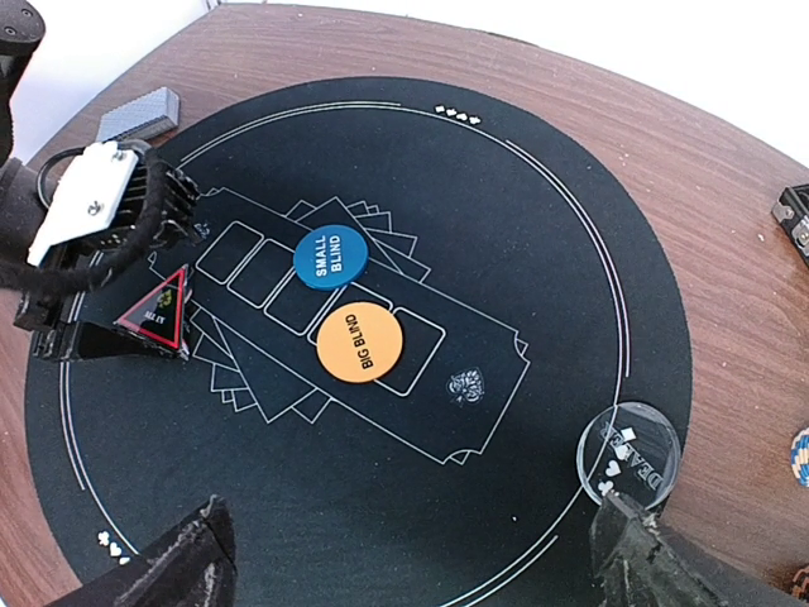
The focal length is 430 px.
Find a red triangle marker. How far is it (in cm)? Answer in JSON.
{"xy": [153, 319], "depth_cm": 24.7}
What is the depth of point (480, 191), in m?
0.295
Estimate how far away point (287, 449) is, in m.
0.215
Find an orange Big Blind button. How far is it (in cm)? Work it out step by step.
Pixel: (360, 340)
Endpoints: (317, 342), (402, 342)
Size in the image = 402 - 317 = 85 px
Real size ≈ 4.9 cm
Depth = focal length × real size / size in the image = 430 × 4.9 / 85 = 24.8 cm
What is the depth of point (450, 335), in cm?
24.3
